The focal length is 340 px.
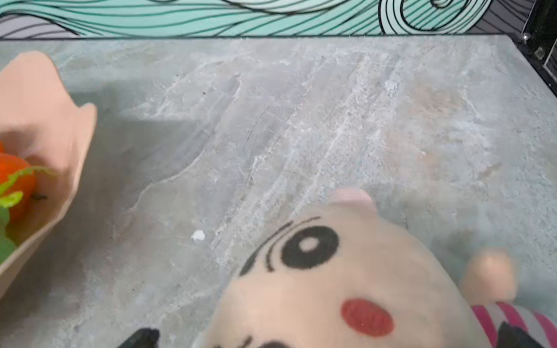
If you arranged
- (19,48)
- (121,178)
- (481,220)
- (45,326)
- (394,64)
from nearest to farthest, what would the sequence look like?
(45,326) → (481,220) → (121,178) → (394,64) → (19,48)

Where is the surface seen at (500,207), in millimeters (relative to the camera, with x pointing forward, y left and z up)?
(235, -165, -23)

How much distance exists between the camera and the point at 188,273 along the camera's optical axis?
0.727 feet

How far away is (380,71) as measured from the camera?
0.350 metres

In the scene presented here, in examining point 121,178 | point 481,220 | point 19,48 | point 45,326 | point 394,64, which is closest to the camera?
point 45,326

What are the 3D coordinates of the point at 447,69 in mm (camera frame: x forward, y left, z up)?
(346, -186, 107)

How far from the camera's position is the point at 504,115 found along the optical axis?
300mm

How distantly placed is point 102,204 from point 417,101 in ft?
0.917

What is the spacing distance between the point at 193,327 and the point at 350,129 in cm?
18.8

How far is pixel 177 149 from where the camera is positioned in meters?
0.293

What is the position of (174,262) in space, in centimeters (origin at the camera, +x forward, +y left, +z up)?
(22.7, 6.3, -5.1)

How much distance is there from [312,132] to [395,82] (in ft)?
0.372

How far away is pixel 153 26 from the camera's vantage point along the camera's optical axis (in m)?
0.452

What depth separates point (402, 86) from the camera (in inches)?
13.03

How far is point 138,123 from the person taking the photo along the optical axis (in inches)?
12.48

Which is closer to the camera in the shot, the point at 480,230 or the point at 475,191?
the point at 480,230

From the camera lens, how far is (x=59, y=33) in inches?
18.29

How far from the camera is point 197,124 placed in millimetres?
312

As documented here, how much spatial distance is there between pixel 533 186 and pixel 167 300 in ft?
0.892

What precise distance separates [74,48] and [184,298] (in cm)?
33.2

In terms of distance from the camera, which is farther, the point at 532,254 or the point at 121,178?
the point at 121,178

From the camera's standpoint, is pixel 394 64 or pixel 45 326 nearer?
pixel 45 326

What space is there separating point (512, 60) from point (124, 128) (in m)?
0.415
